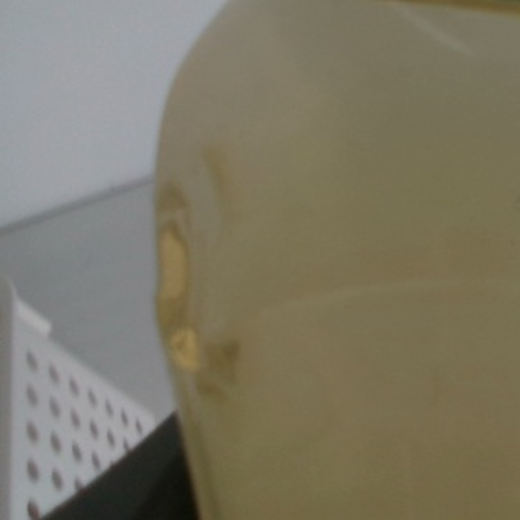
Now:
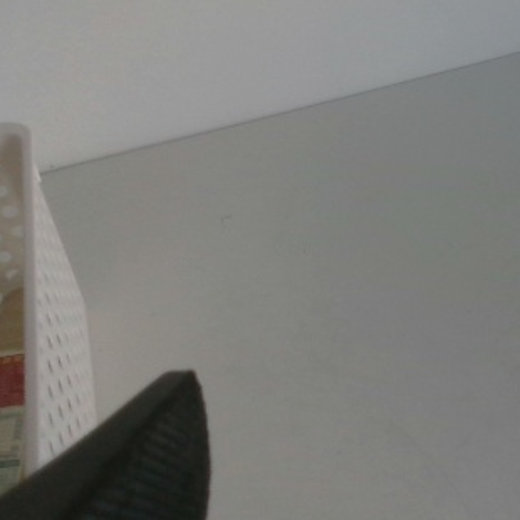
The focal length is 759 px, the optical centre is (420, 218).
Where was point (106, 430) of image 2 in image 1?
on the gripper
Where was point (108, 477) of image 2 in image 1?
on the gripper
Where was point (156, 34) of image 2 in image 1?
[203, 38]
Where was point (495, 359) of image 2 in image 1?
out of view
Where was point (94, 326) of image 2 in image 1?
hidden
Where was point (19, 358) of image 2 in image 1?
out of view
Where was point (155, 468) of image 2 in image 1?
on the gripper
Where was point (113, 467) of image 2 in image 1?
on the gripper
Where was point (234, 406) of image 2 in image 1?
out of view
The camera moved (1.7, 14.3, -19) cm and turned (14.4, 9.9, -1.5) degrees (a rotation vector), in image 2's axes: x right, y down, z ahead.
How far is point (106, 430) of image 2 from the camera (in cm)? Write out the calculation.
In image 1: it moves with the camera, so can't triangulate
Estimated depth ≈ 9.5 cm
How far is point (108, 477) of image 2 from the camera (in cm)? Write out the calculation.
In image 1: it moves with the camera, so can't triangulate
Estimated depth ≈ 8.5 cm
